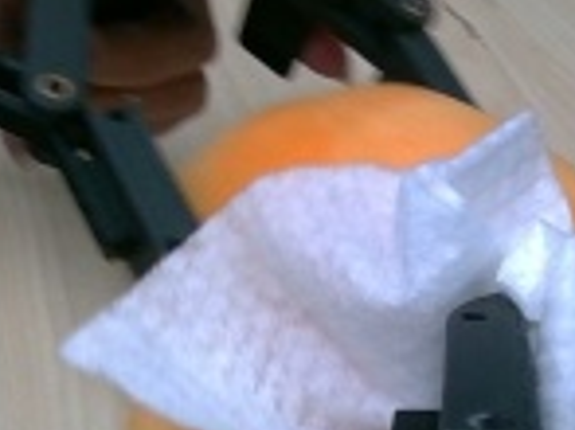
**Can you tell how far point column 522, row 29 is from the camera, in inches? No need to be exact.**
17

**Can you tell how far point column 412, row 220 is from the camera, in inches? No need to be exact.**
4

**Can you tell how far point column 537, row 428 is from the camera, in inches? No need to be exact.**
3

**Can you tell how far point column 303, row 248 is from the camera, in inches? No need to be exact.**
5

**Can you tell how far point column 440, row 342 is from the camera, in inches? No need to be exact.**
4

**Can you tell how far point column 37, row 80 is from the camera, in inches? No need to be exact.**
7

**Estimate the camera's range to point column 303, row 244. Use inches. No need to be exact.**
5

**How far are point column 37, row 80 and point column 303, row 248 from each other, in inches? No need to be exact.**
3

